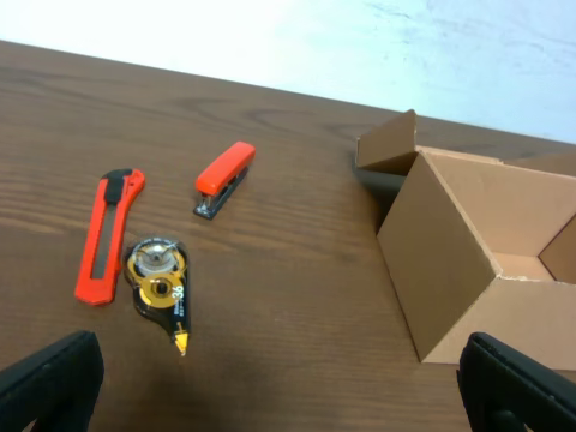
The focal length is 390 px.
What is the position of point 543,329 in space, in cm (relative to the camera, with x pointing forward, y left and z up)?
(26.0, -16.8, -7.5)

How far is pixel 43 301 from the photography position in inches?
9.90

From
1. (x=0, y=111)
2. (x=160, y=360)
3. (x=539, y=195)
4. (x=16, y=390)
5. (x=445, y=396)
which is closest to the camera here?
(x=16, y=390)

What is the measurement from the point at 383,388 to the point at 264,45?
0.478 m

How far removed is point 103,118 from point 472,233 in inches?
15.42

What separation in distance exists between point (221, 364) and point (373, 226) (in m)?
0.214

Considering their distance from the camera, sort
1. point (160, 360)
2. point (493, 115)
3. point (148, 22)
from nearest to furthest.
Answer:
point (160, 360) → point (148, 22) → point (493, 115)

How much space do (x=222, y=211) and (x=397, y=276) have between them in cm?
16.5

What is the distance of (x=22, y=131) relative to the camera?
0.381 metres

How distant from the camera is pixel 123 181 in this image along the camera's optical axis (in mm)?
343

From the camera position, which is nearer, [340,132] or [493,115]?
[340,132]

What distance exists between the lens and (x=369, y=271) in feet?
1.134

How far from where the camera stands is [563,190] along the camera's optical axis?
35.4 cm

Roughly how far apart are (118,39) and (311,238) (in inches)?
16.14

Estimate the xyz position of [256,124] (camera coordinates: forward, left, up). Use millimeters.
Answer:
(502, 41, 118)

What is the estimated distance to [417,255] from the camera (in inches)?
11.99

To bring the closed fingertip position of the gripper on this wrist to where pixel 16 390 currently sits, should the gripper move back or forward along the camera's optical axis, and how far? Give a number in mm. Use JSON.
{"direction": "back", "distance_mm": 30}

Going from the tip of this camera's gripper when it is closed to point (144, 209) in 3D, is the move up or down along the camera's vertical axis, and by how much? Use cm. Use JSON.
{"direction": "up", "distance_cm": 4.0}

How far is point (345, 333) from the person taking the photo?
11.44 inches

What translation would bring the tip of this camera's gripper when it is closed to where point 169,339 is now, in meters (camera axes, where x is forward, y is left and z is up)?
(0.159, 0.074, -0.047)

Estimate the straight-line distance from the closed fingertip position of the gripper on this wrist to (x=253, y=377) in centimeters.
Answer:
16.9

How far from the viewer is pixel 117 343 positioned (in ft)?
0.796

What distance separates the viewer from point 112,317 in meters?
0.255

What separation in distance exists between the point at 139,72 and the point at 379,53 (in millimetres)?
350

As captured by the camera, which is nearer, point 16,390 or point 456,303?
point 16,390

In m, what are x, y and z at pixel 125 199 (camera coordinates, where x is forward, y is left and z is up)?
(0.327, 0.139, 0.014)

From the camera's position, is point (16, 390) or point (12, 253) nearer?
point (16, 390)
